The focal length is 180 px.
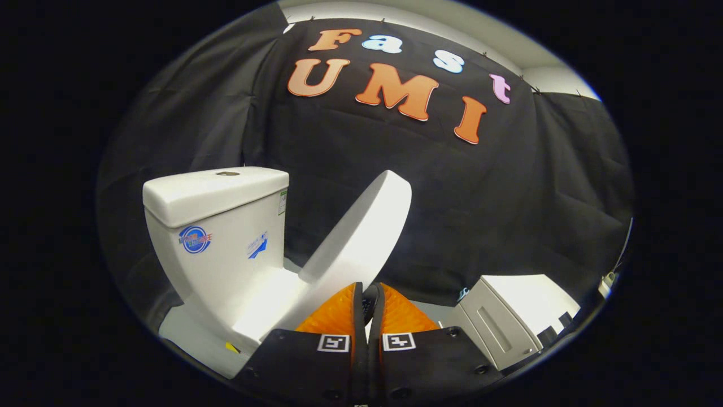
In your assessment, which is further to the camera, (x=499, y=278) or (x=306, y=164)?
(x=306, y=164)

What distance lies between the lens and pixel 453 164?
96.7cm

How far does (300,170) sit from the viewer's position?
105.6 centimetres

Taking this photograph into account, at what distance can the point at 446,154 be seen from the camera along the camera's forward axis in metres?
0.95

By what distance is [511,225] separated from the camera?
3.314ft

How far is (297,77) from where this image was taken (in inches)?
33.73

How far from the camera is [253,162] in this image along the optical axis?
3.547 ft

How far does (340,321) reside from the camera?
85 millimetres

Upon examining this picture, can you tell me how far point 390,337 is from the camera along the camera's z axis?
64 millimetres

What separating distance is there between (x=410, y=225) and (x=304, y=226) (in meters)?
0.68

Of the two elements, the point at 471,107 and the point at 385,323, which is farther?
the point at 471,107

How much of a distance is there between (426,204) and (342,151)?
611mm

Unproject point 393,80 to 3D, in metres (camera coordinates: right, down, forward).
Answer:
(0.162, -0.876, 0.834)

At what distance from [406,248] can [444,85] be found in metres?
1.25

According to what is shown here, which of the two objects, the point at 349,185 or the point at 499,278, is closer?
the point at 499,278

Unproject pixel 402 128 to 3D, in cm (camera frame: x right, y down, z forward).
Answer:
(20.2, -50.6, 93.1)

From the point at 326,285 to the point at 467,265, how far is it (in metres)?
1.33
